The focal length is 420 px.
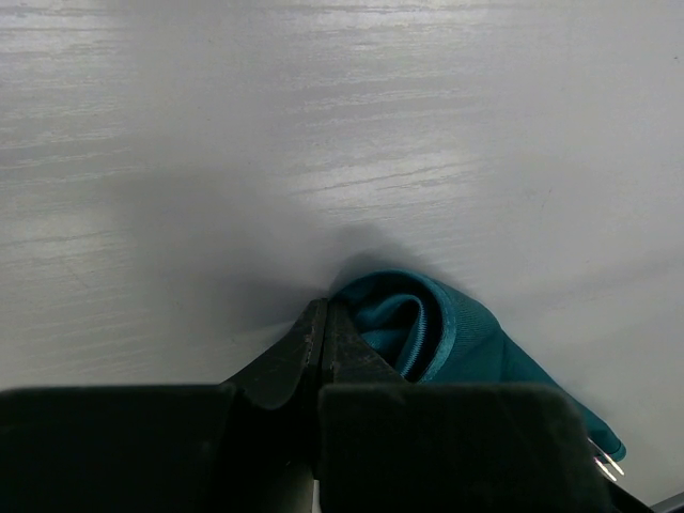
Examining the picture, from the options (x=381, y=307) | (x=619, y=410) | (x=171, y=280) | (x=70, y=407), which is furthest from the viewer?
(x=619, y=410)

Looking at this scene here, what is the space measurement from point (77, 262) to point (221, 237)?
3.9 centimetres

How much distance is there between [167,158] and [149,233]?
2.2 centimetres

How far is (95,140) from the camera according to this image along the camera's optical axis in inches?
3.96

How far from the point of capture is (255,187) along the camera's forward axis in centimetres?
12.0

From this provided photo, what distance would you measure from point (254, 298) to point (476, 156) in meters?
0.087

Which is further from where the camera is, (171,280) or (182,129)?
(171,280)

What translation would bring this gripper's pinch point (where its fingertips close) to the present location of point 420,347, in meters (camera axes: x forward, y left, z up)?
(0.003, -0.033, -0.015)

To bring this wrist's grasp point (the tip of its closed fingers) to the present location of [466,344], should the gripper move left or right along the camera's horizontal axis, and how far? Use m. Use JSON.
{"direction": "right", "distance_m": 0.055}

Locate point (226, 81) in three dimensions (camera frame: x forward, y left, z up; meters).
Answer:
(0.103, 0.030, 0.045)

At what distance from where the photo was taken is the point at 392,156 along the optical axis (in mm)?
129

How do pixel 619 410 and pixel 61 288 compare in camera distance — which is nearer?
pixel 61 288

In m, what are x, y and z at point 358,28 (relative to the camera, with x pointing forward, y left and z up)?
(0.107, -0.003, 0.060)

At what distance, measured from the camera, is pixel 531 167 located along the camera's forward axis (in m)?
0.149

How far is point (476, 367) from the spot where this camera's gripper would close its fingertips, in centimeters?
7.5

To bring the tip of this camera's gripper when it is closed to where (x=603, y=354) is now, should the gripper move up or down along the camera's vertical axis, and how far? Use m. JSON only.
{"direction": "down", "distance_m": 0.036}

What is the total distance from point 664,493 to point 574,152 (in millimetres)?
451

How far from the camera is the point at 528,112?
0.448ft

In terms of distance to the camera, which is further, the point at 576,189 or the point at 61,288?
the point at 576,189

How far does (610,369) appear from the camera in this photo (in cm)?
24.6

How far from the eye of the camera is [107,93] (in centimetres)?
9.6

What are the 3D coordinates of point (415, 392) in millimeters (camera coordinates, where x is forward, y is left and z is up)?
(33, -6, -10)

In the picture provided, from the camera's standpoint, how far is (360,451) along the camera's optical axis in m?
0.030

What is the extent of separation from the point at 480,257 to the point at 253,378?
0.112 metres

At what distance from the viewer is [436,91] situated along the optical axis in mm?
123

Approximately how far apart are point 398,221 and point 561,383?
163 mm

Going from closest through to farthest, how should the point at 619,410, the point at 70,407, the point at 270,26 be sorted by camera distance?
1. the point at 70,407
2. the point at 270,26
3. the point at 619,410
